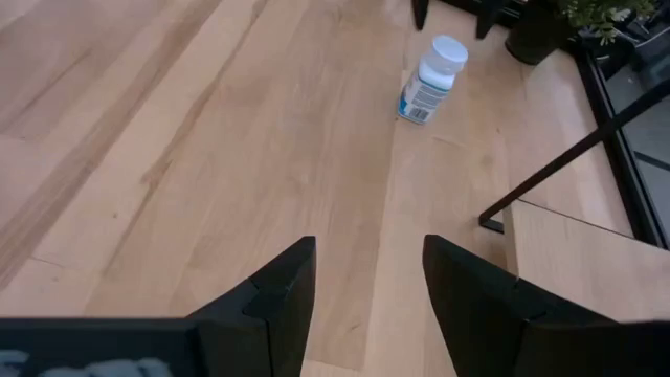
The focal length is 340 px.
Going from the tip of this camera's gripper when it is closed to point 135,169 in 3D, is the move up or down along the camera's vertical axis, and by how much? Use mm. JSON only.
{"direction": "up", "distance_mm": 36}

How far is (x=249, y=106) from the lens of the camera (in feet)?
1.088

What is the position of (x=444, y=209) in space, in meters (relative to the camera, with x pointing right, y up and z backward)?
(0.105, -0.018, -0.331)

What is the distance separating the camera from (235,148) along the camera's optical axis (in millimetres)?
303

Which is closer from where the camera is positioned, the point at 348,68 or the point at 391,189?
the point at 391,189

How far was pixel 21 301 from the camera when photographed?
206mm

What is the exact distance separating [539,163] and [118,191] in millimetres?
436

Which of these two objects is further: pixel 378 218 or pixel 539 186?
pixel 539 186

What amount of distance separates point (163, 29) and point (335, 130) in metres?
0.210

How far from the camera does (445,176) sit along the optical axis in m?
0.354

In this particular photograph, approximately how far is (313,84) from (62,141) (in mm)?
232

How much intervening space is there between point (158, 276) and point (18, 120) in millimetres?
172

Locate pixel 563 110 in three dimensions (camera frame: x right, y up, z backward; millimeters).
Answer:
(324, 116, -481)

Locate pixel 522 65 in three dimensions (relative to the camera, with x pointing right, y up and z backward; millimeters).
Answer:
(285, 193, -516)

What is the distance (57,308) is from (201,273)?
8.5cm

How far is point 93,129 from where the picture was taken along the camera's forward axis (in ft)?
0.905

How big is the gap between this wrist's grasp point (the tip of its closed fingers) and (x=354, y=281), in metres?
0.169

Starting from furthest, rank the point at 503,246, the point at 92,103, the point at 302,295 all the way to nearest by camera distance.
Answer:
1. the point at 503,246
2. the point at 92,103
3. the point at 302,295

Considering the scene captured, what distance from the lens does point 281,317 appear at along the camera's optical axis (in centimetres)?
6.4

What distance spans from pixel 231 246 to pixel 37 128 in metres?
0.180

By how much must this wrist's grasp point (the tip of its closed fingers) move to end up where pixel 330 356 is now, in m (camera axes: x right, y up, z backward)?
(-0.015, -0.097, -0.128)

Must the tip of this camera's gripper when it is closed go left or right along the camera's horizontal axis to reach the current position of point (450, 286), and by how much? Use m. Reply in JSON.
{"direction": "right", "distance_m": 0.018}

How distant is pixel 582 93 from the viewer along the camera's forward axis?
520 mm

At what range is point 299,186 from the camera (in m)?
0.301

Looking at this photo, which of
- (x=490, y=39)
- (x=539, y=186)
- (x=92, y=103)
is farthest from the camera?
(x=490, y=39)

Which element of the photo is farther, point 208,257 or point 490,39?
point 490,39

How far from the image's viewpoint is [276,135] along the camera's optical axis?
0.323m
